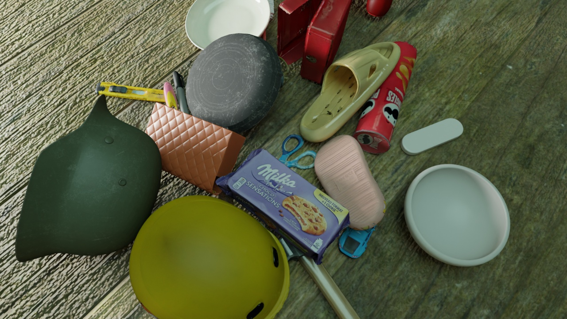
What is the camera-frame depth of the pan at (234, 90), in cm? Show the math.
Edges: (235, 33), (237, 133)
Actual span across the line of sight ~ 18.1 cm
Span in the image = sqrt((237 - 235)**2 + (133 - 33)**2) = 100 px
Focal length ~ 410 px
Distance from the camera = focal length * actual span / span in the image = 410 * 18.1 / 100 = 74.2 cm
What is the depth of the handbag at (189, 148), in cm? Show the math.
Edges: (145, 130), (233, 166)
Actual span across the line of sight ~ 16.6 cm
Span in the image = sqrt((233 - 145)**2 + (166 - 130)**2) = 95 px
Distance from the camera = focal length * actual span / span in the image = 410 * 16.6 / 95 = 71.6 cm
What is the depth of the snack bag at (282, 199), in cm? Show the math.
Edges: (238, 167), (335, 239)
Actual span across the line of sight ~ 19.2 cm
Span in the image = sqrt((335 - 238)**2 + (239 - 167)**2) = 121 px
Distance from the camera = focal length * actual span / span in the image = 410 * 19.2 / 121 = 65.1 cm
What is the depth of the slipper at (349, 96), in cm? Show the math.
Edges: (394, 42), (304, 139)
Actual span across the line of sight ~ 25.1 cm
Span in the image = sqrt((394 - 304)**2 + (139 - 42)**2) = 132 px
Distance from the camera = focal length * actual span / span in the image = 410 * 25.1 / 132 = 78.0 cm
